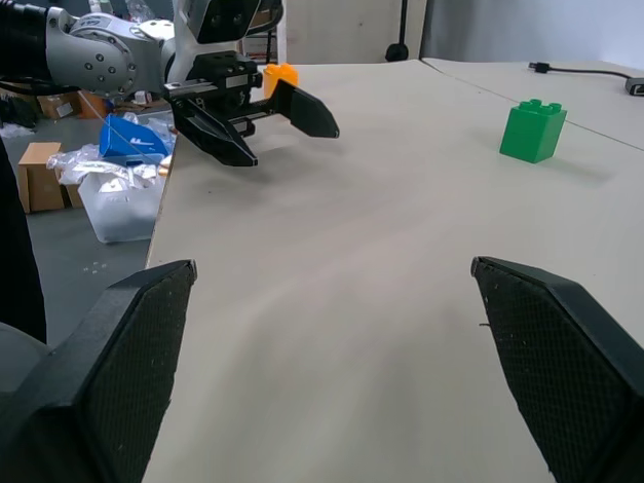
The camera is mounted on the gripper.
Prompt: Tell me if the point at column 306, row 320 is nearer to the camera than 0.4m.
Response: Yes

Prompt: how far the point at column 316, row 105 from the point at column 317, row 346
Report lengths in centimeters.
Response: 20.9cm

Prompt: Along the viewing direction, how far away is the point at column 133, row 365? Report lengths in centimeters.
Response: Roughly 6.7cm from the viewpoint.

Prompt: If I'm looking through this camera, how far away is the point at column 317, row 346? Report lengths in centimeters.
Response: It's roughly 15.7cm from the lens.

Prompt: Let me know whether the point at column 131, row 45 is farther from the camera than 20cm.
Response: Yes

